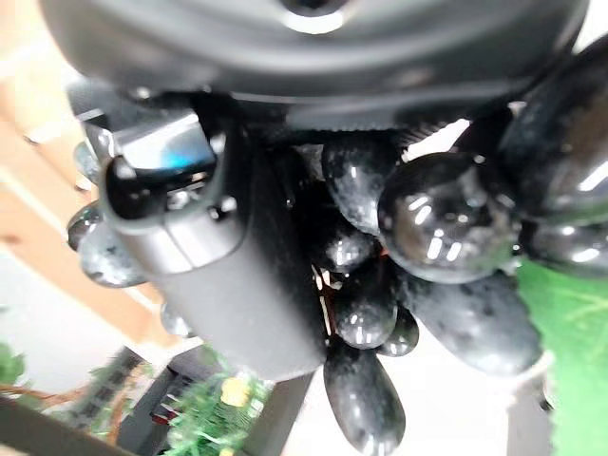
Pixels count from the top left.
### How far is point (x=492, y=302) from where the picture was taken?
A) 6.6 cm
B) 3.3 cm
C) 1.6 cm
A

### How far is point (x=393, y=211) from where the picture was taken?
A) 1.5 cm
B) 6.0 cm
C) 3.0 cm
B

### How far is point (x=542, y=247) from where the picture was taken?
A) 3.9 cm
B) 6.0 cm
B

### How far is point (x=587, y=300) from where the picture was taken?
A) 17.1 cm
B) 3.7 cm
C) 7.9 cm
D) 36.9 cm
C

### How far is point (x=216, y=313) from where the picture was taken?
A) 6.6 cm
B) 1.9 cm
C) 3.6 cm
D) 12.3 cm
A

### How far is point (x=340, y=411) from where the picture was taken?
A) 3.7 cm
B) 5.7 cm
C) 8.8 cm
D) 13.7 cm
C

### How far back from the lens is point (x=277, y=220)?
A) 3.5 cm
B) 6.9 cm
C) 1.8 cm
B

